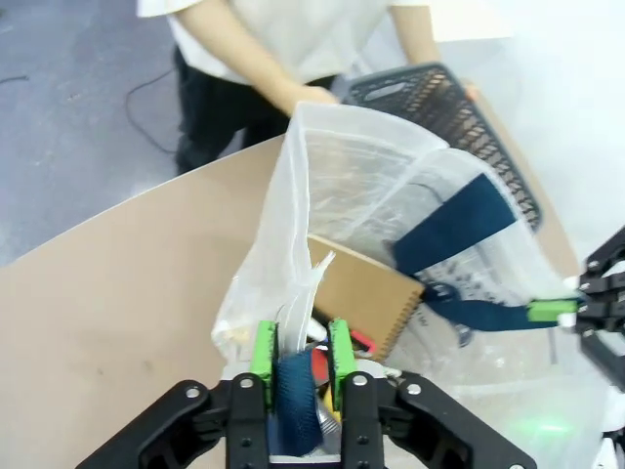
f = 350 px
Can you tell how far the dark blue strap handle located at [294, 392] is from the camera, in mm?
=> 116
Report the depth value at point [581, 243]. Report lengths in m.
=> 1.016
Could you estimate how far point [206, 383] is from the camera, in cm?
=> 37.2
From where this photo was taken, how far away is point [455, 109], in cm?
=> 44.0
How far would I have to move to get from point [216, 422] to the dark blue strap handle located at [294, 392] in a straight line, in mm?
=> 33
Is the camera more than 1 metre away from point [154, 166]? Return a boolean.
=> true
